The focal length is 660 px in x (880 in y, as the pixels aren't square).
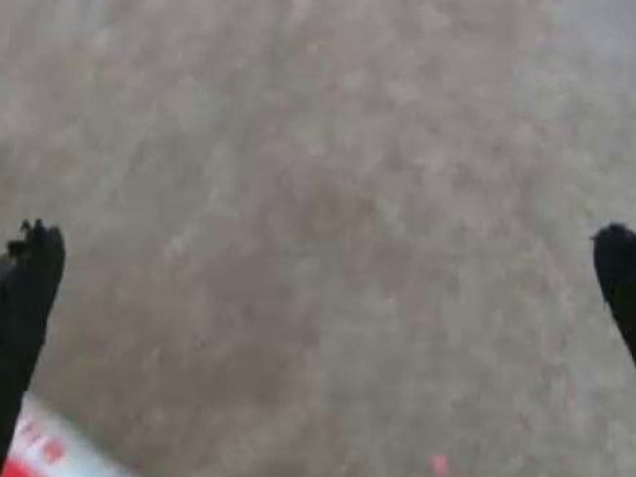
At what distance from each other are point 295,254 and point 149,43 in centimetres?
9.1

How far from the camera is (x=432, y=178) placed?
0.987 ft

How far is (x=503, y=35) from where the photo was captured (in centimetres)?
33.9

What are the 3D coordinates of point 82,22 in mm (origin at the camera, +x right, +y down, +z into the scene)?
(-98, -67, 266)

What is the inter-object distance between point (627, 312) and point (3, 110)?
0.223 meters

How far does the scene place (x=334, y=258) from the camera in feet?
0.899

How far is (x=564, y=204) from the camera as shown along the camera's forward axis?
12.65 inches

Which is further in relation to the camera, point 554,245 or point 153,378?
point 554,245

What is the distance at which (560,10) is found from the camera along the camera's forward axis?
35.7cm

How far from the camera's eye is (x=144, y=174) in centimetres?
25.7

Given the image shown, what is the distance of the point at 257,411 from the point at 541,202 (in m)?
0.160

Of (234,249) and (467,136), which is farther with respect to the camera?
(467,136)

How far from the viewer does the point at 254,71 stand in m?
0.287

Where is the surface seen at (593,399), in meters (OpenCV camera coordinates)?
(0.122, 0.054, 0.296)

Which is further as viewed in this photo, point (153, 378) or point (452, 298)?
point (452, 298)

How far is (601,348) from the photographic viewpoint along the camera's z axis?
1.001 ft

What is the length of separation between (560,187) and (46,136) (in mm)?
235

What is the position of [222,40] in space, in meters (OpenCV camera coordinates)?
(-0.042, -0.065, 0.286)

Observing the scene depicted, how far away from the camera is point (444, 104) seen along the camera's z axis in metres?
0.315

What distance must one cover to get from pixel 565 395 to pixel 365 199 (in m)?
0.109

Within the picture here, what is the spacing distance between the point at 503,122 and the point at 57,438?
8.98 inches
